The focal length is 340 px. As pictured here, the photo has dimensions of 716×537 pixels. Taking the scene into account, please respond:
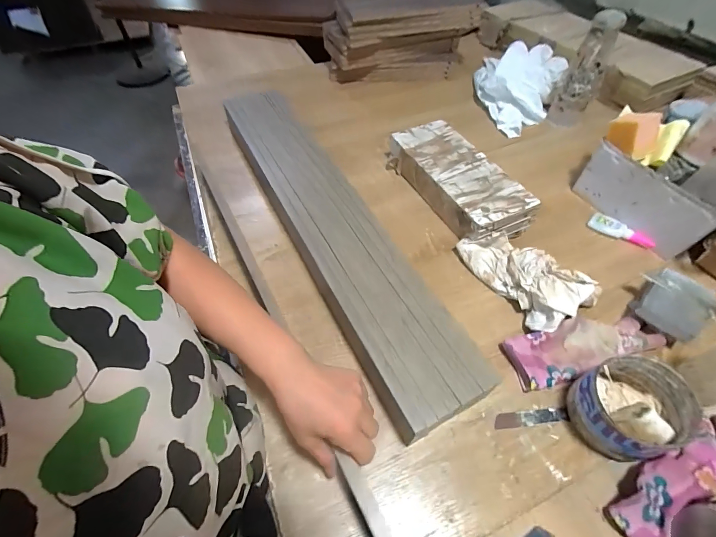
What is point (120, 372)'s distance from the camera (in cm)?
19.9

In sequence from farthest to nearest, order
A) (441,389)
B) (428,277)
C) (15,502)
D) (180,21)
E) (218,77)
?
(180,21), (218,77), (428,277), (441,389), (15,502)

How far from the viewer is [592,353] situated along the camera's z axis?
458mm

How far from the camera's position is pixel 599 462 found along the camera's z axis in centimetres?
40.2

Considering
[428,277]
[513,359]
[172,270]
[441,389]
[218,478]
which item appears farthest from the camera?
[428,277]

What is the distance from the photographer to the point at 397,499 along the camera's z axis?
37.8 centimetres

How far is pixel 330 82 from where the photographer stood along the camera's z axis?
3.247ft

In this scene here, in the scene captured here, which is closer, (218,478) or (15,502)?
(15,502)

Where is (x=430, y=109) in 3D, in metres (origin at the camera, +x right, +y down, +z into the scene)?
(0.193, -0.422, 0.902)

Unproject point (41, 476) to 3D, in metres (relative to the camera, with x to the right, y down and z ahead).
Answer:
(-0.150, 0.099, 0.162)

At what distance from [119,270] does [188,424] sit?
11.4cm

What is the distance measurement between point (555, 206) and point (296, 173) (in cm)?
50.2

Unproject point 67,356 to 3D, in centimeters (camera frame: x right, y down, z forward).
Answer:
(-15.2, 4.6, 17.9)

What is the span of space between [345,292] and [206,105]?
0.751 meters

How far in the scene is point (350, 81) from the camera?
0.992m

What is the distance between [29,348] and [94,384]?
0.035m

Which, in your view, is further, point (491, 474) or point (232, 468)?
point (491, 474)

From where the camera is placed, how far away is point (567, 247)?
59.9 centimetres

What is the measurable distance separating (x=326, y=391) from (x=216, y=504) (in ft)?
0.390

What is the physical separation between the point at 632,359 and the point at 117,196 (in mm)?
572

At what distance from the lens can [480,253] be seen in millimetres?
572

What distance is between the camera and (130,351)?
8.25 inches

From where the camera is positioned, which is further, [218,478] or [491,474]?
[491,474]
